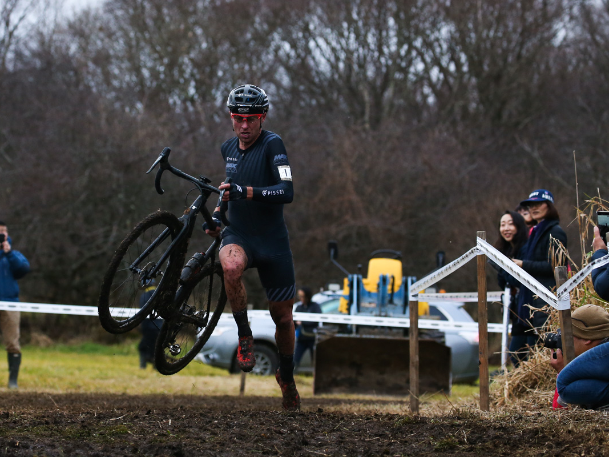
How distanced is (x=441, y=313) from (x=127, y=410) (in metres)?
17.5

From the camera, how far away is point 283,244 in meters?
12.6

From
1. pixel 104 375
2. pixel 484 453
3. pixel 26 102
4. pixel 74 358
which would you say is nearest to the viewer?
pixel 484 453

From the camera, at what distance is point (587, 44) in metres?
50.7

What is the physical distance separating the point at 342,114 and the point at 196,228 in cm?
1336

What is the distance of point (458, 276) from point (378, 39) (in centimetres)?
1280

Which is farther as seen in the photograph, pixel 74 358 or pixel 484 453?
pixel 74 358

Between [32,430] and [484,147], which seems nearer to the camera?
[32,430]

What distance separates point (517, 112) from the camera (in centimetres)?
5372

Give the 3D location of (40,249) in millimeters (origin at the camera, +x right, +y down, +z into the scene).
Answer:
(-6826, 539, 39315)

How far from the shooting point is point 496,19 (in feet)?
168

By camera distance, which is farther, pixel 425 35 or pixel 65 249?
pixel 425 35

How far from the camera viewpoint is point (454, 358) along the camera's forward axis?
27.7m

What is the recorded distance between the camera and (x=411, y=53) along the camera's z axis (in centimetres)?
5173

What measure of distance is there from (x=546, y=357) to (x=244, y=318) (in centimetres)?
350

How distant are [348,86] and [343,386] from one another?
28.7 m

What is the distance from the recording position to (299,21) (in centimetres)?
5194

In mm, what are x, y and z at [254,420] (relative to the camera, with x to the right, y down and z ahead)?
(-348, 1344, 10663)

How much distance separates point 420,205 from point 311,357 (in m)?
16.9

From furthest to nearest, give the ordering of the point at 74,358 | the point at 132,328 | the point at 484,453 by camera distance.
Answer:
the point at 74,358 > the point at 132,328 > the point at 484,453

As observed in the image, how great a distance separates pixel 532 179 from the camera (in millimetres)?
48000

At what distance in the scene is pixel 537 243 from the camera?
1609 cm

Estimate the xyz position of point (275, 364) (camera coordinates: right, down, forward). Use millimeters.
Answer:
(-533, 2543, 28389)
